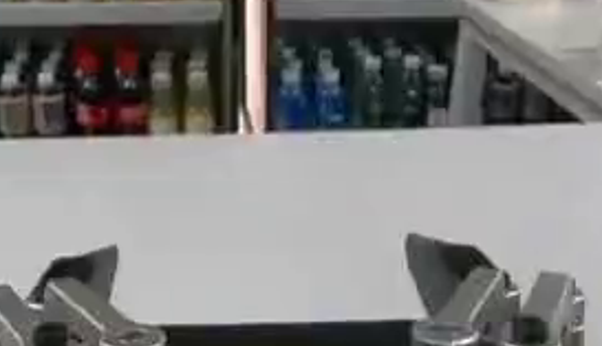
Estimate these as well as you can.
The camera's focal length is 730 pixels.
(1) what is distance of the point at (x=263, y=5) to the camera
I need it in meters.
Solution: About 1.23m
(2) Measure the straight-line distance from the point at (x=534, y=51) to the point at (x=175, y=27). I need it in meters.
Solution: About 0.83m
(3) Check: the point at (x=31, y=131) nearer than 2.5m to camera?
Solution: Yes
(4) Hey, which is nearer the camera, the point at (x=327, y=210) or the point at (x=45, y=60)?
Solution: The point at (x=327, y=210)
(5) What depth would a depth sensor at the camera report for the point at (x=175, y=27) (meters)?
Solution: About 1.53m
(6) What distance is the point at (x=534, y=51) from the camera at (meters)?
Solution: About 0.95m
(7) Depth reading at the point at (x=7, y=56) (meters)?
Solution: About 1.47m
